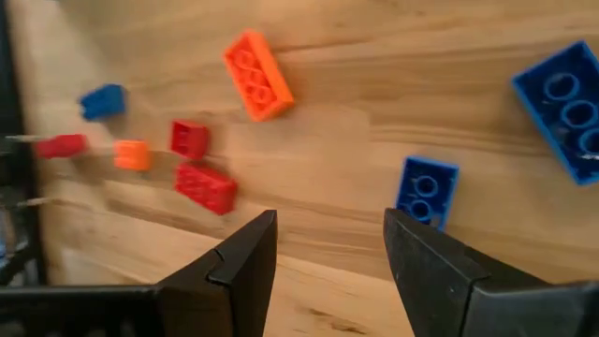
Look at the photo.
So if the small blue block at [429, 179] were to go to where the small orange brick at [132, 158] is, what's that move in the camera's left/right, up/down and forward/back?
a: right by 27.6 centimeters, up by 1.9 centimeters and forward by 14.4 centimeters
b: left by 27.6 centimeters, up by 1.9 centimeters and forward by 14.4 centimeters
b
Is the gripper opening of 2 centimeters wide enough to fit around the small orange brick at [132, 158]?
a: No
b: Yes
a
